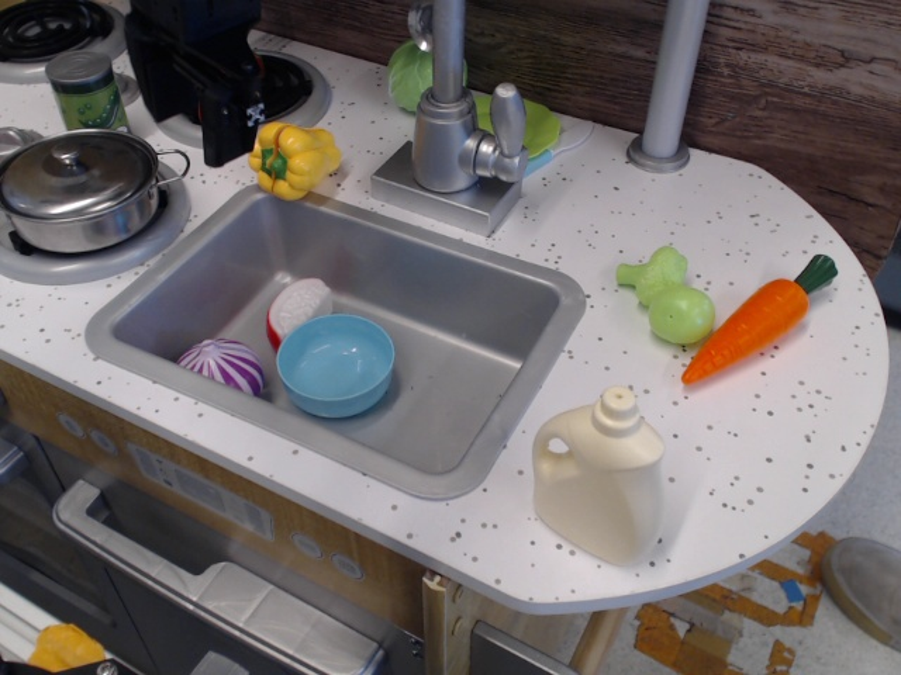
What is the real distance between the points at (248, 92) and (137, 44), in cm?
7.2
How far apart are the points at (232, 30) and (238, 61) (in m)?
0.026
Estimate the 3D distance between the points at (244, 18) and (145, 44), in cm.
5.6
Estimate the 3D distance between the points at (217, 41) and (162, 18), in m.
0.028
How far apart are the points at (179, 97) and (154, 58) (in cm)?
3.3
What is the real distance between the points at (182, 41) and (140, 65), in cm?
4.7
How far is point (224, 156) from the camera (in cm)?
44.6
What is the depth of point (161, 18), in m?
0.414
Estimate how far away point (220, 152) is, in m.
0.443
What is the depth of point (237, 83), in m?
0.416
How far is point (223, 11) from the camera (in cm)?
41.4
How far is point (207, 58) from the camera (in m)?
0.410
